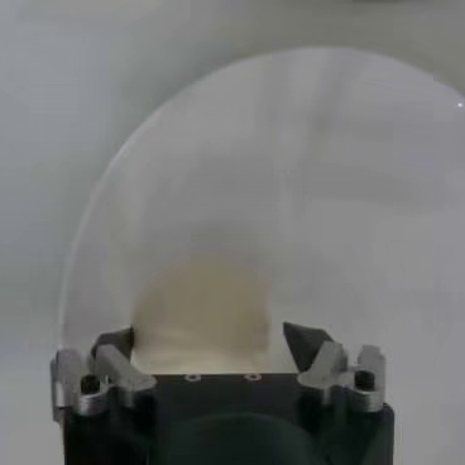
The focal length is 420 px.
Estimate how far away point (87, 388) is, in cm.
14.9
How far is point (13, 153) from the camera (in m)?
0.232
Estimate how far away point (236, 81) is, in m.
0.227
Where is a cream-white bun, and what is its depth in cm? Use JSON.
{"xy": [204, 310], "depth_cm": 24.6}
